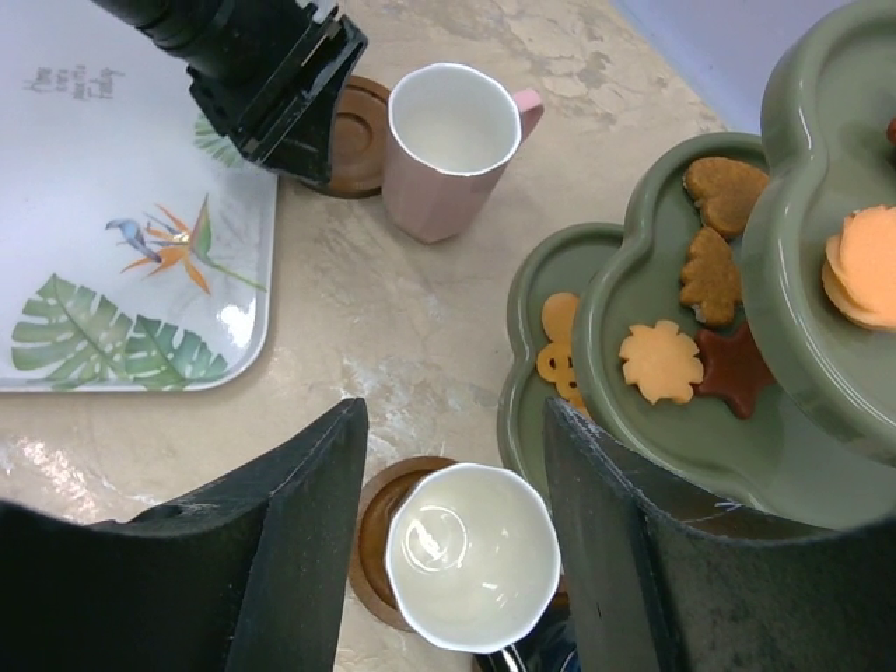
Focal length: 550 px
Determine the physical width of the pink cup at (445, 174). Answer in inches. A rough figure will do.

The pink cup at (445, 174): about 3 in.

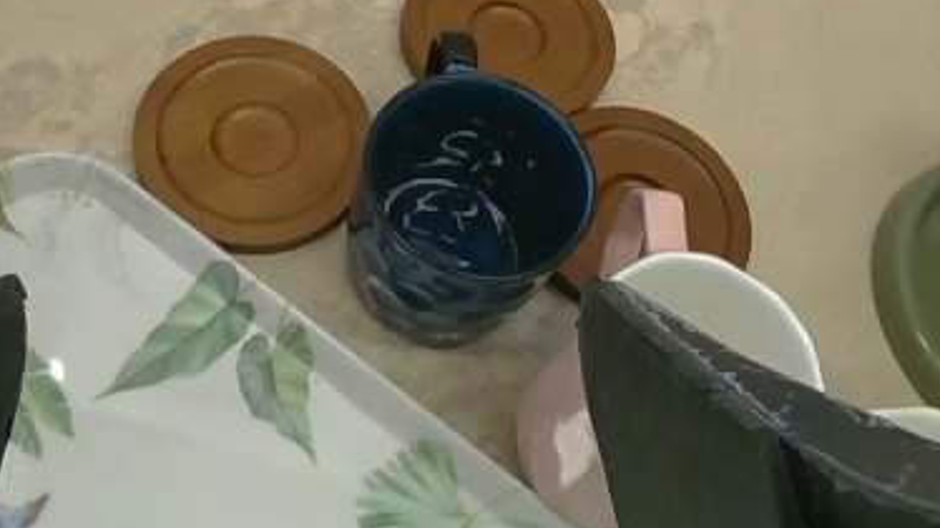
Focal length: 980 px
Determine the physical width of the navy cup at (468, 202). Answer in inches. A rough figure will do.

The navy cup at (468, 202): about 3 in.

